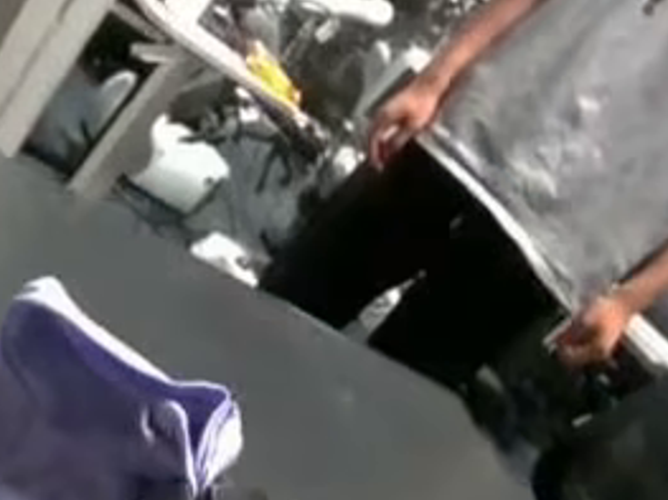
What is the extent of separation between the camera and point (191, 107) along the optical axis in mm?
2529

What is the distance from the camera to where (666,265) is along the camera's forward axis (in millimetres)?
1304

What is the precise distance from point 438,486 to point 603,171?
2.396ft

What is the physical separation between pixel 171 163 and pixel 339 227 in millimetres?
1588

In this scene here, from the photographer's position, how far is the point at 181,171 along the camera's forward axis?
294.7cm

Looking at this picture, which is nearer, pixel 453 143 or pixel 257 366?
pixel 257 366

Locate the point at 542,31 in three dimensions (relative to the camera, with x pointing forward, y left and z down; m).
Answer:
(1.310, -0.291, -0.313)

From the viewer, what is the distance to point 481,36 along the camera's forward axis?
53.69 inches

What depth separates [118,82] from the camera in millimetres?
3068

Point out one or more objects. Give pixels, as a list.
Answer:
- cloth (118, 397)

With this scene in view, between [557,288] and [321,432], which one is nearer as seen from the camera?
[321,432]

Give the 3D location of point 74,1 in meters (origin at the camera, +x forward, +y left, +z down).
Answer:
(1.197, 0.380, -0.366)

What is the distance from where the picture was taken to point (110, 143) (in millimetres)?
1580

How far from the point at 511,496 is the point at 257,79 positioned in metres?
0.90

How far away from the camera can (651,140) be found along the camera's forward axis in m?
1.27

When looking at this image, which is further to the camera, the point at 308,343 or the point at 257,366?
the point at 308,343

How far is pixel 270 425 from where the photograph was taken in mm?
557

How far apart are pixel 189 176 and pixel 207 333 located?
244.5 centimetres
